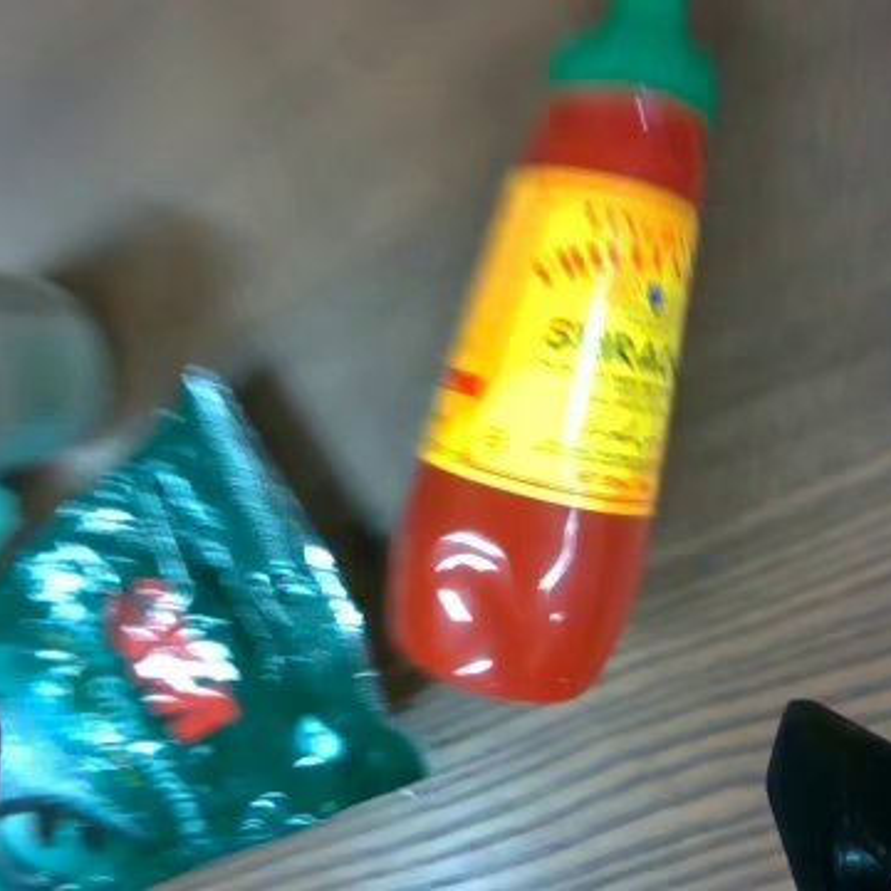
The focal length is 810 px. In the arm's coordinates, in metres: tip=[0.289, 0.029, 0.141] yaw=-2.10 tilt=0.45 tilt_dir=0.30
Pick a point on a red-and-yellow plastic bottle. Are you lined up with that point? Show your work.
Red-and-yellow plastic bottle: at (535, 483)
Where the gripper would land: (529, 542)
Offset right in the picture ≈ 0.001 m
Offset up in the picture ≈ 0.014 m
Picture right, in the arm's axes = (cos(yaw), sin(yaw)) = (cos(-2.10), sin(-2.10)) = (-0.505, -0.863)
Picture up, in the arm's axes = (-sin(yaw), cos(yaw)) = (0.863, -0.505)
Move = offset right × picture right + offset up × picture up = 0.001 × (-0.505, -0.863) + 0.014 × (0.863, -0.505) = (0.012, -0.008) m
Goal = tip + move = (0.289, 0.029) + (0.012, -0.008) = (0.301, 0.021) m
Distance to move = √(0.012² + (-0.008)²) = 0.014 m
Lined up (within 0.02 m)? 0.014 < 0.02, so yes
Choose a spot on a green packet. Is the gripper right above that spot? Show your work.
Green packet: at (162, 647)
Where the gripper would land: (529, 542)
Offset right in the picture ≈ -0.129 m
Offset up in the picture ≈ -0.058 m
Picture right, in the arm's axes = (cos(yaw), sin(yaw)) = (cos(-2.10), sin(-2.10)) = (-0.505, -0.863)
Picture up, in the arm's axes = (-sin(yaw), cos(yaw)) = (0.863, -0.505)
Move = offset right × picture right + offset up × picture up = -0.129 × (-0.505, -0.863) + (-0.058) × (0.863, -0.505) = (0.015, 0.141) m
Goal = tip + move = (0.289, 0.029) + (0.015, 0.141) = (0.304, 0.170) m
Distance to move = √(0.015² + 0.141²) = 0.142 m
Lined up (within 0.02 m)? 0.142 ≥ 0.02, so no
